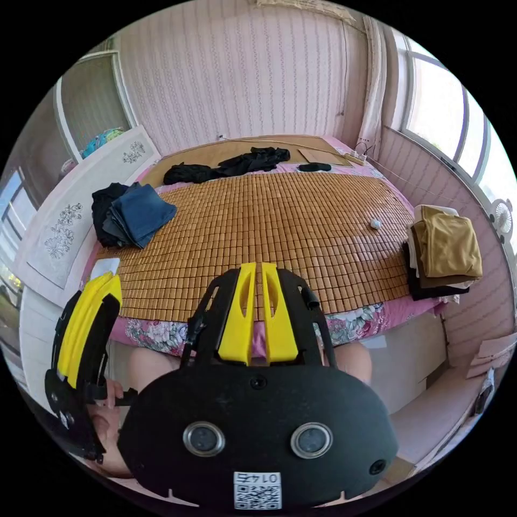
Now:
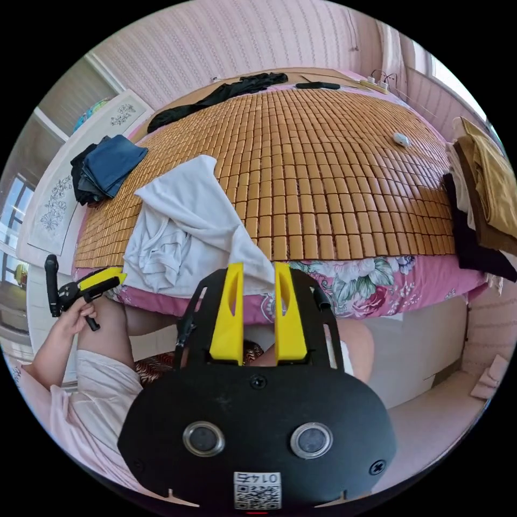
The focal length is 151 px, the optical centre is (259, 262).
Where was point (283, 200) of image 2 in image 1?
[315, 281]
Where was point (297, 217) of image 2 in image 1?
[324, 291]
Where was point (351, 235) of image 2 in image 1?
[351, 297]
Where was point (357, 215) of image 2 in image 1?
[352, 286]
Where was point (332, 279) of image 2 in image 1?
[344, 321]
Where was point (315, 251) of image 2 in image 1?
[335, 308]
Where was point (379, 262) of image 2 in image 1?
[365, 309]
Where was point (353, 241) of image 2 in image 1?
[352, 300]
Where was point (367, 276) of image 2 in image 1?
[360, 316]
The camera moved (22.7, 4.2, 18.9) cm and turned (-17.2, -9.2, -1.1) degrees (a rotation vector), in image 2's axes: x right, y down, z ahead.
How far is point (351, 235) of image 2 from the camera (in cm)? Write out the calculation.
Match in image 1: (351, 297)
Lens distortion: too large to triangulate
Depth by eye ≈ 23.2 cm
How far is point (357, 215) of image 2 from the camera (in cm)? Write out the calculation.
Match in image 1: (352, 286)
Lens distortion: too large to triangulate
Depth by eye ≈ 23.7 cm
